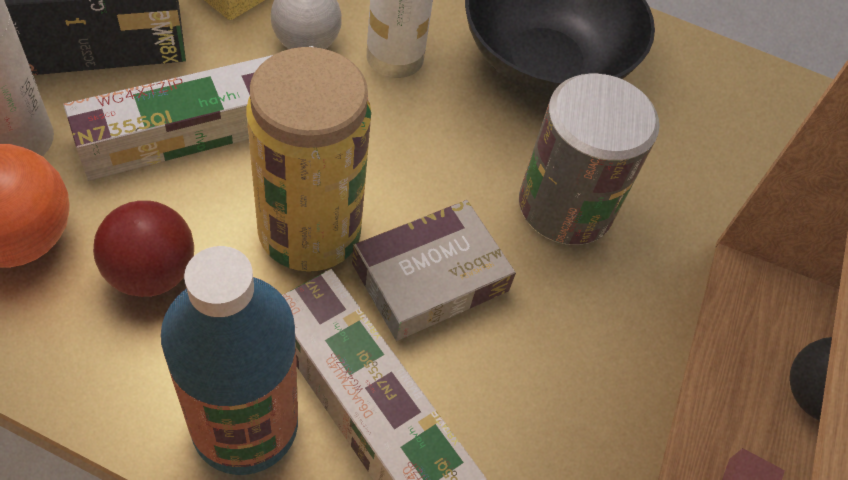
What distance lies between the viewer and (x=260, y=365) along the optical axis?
1.395 ft

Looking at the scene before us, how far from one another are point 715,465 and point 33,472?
1.145m

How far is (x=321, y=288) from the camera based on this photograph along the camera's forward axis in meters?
0.557

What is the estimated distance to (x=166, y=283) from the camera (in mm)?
560

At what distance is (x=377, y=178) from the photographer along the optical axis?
66.3cm

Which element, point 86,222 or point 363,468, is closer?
point 363,468

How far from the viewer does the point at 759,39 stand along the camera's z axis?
2.075 meters

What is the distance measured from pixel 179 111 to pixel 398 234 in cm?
18.1

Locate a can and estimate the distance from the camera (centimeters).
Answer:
[587, 157], 56.1 centimeters

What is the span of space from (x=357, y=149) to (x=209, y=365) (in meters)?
0.164

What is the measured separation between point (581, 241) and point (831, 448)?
32.3 cm

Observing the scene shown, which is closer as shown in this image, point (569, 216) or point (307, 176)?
point (307, 176)

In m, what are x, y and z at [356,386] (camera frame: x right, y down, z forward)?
(-0.040, 0.087, 0.524)

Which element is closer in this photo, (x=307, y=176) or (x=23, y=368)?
(x=307, y=176)

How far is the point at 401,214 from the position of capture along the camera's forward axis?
0.647 meters

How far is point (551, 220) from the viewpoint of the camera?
62.7 cm

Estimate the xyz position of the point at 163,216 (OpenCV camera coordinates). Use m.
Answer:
(-0.165, -0.015, 0.556)

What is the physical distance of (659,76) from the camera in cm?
75.3

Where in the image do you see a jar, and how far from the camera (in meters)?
[308,156], 0.500 meters
